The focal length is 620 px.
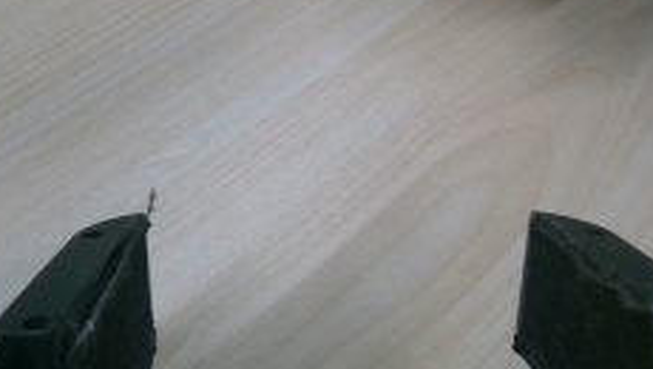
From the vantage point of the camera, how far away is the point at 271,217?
0.444 feet

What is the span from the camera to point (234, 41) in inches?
6.09

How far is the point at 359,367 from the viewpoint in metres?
0.12

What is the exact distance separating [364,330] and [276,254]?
2.5cm

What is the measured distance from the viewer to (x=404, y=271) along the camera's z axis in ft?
0.45

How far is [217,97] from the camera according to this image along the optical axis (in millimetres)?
146

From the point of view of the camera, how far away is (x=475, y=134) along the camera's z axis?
15.7cm

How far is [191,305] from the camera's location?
123 mm

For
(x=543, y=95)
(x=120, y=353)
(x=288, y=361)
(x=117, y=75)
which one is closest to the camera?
(x=120, y=353)

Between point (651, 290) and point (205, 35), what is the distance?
0.12 metres

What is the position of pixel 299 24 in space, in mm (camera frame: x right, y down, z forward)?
(-7, -41, 161)

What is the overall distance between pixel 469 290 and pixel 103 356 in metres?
0.09

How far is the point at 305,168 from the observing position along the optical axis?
5.61 inches

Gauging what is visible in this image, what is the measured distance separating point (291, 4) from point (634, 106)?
3.80 inches

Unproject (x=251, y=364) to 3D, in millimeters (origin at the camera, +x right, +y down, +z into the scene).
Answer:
(-15, 36, 120)

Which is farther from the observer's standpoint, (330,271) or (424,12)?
(424,12)

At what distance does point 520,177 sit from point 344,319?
0.06 meters

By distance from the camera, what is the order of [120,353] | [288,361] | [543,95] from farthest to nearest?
[543,95], [288,361], [120,353]

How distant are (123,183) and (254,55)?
0.153 ft

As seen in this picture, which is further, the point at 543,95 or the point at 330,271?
the point at 543,95

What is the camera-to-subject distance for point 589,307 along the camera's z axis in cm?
7.8

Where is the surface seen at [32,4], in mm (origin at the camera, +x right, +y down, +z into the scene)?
(-72, -44, 148)

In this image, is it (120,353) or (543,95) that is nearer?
(120,353)
